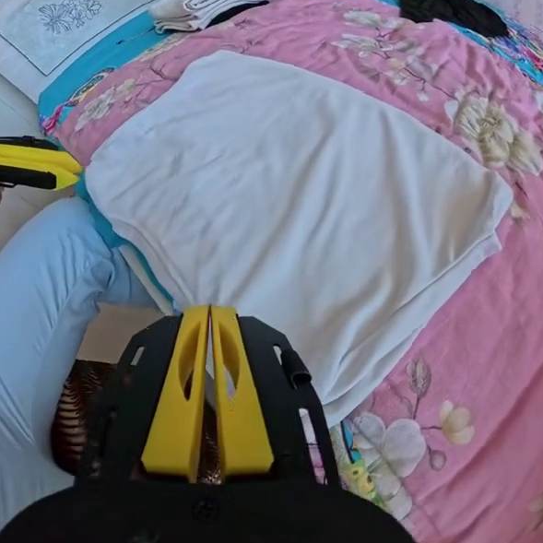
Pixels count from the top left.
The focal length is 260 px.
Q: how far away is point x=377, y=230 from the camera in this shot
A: Roughly 0.210 meters.
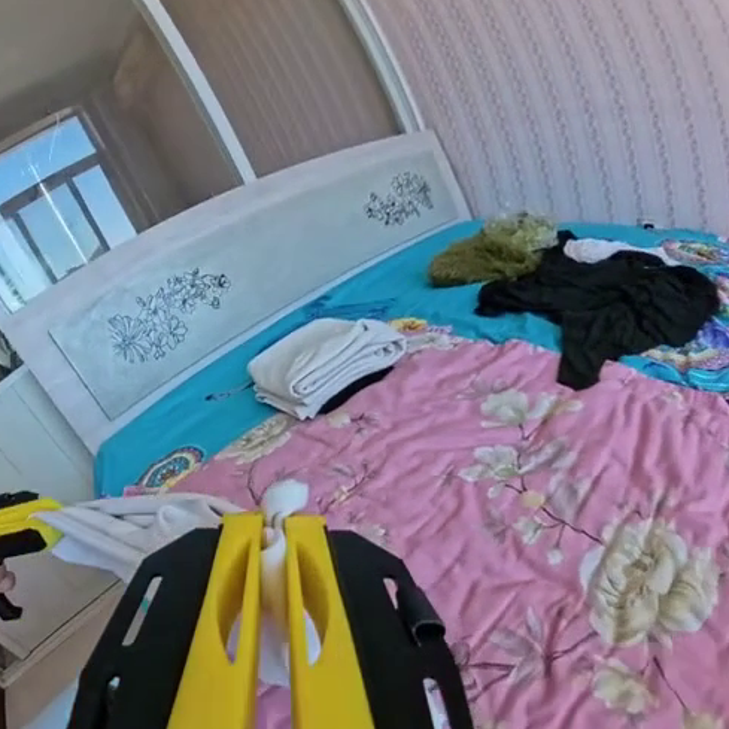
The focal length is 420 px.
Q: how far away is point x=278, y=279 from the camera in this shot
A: Roughly 1.403 meters.
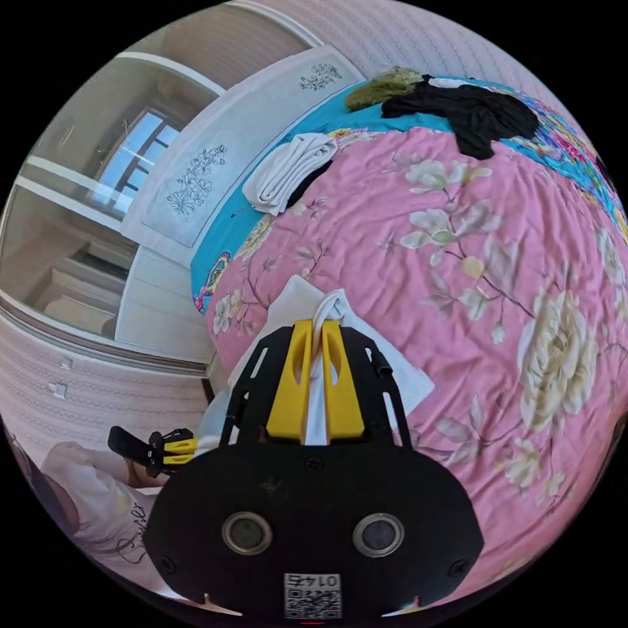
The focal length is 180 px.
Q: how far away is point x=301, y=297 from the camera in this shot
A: Roughly 0.305 meters.
